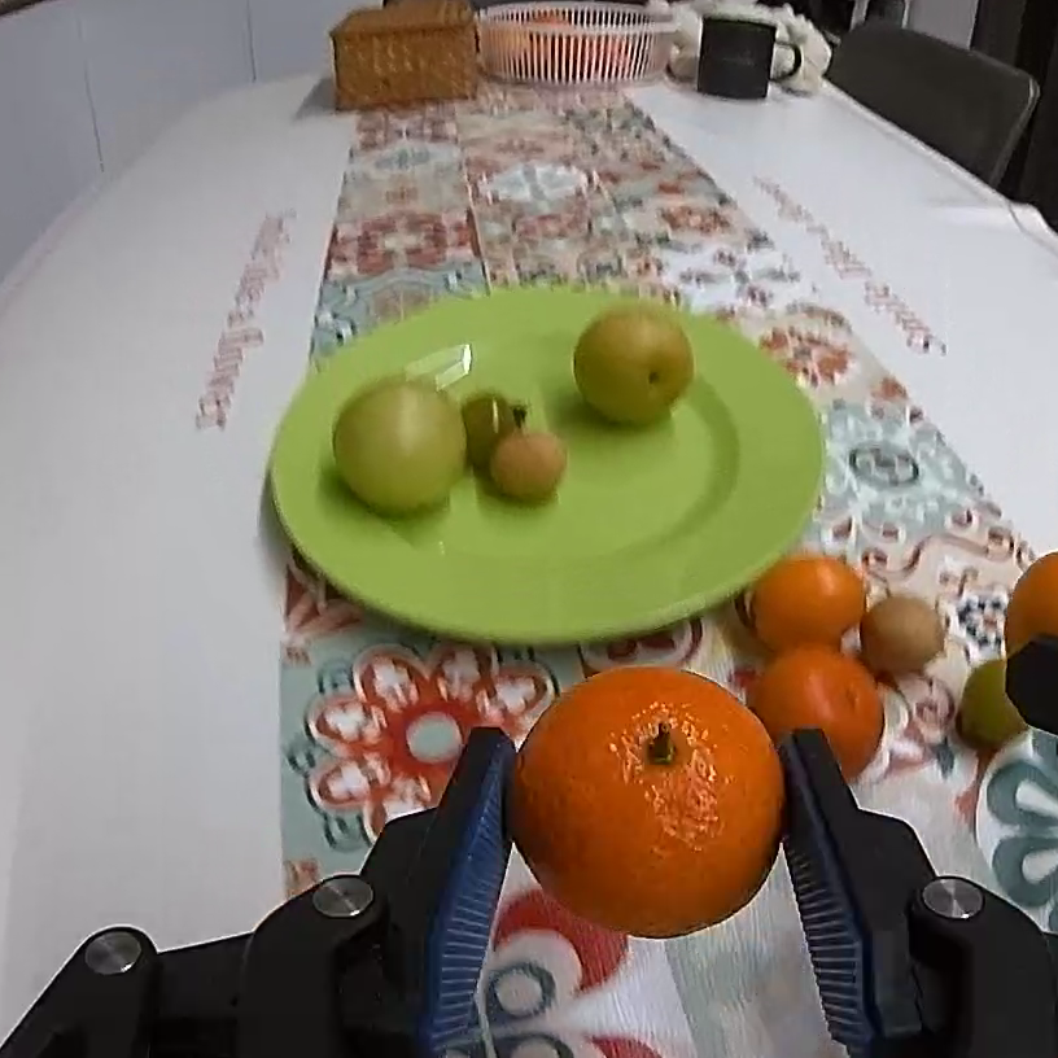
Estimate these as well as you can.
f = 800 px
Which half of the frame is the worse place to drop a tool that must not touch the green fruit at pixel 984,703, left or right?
Right

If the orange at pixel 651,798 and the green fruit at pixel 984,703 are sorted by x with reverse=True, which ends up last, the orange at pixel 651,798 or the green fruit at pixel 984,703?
The orange

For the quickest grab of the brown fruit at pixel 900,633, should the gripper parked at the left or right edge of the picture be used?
Right

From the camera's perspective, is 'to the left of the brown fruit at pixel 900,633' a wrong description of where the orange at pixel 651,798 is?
No

